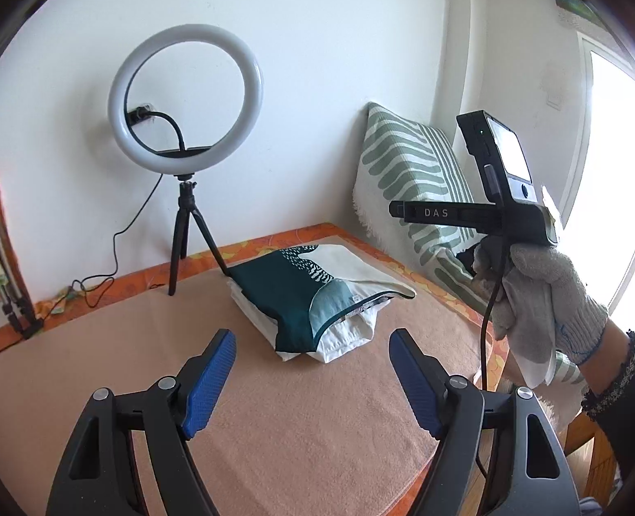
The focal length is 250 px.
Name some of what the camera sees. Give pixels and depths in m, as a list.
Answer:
- folded white garment (341, 341): 0.343 m
- peach blanket (276, 423): 0.228 m
- black tripod (185, 201): 0.397 m

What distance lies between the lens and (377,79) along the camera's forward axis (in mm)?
689

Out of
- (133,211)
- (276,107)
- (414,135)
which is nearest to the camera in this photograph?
(133,211)

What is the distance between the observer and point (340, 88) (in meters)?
0.630

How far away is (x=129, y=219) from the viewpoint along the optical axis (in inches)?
17.12

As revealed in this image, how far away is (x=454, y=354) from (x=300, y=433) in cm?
27.7

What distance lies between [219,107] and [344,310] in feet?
1.608

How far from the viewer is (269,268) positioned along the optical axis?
0.391 metres

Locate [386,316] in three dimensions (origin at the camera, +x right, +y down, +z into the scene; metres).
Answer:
(0.119, 0.100, 0.414)

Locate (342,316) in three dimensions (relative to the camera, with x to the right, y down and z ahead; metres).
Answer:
(0.035, 0.082, 0.343)

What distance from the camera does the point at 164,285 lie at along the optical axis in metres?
0.400

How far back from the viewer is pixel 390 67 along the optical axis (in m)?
0.691

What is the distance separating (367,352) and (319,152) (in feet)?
1.930

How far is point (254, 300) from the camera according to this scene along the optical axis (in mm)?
338

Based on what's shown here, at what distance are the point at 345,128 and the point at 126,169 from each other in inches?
24.83

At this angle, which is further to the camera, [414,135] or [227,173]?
[414,135]

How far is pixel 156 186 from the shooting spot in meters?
0.449

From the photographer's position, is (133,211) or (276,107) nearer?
(133,211)
